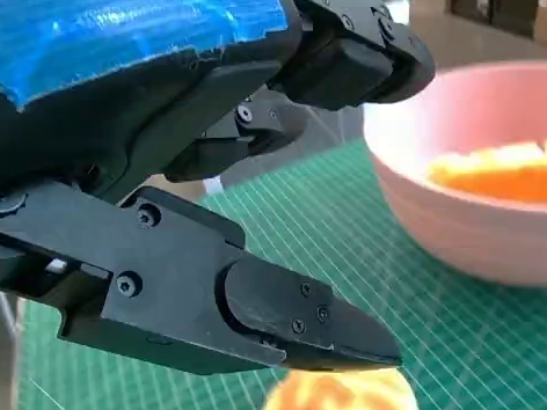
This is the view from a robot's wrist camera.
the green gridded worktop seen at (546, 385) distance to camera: 23.7 cm
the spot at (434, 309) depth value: 29.1 cm
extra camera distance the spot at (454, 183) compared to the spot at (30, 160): 22.0 cm
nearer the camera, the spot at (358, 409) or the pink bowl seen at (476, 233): the spot at (358, 409)
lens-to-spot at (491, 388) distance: 24.0 cm
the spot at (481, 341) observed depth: 26.5 cm
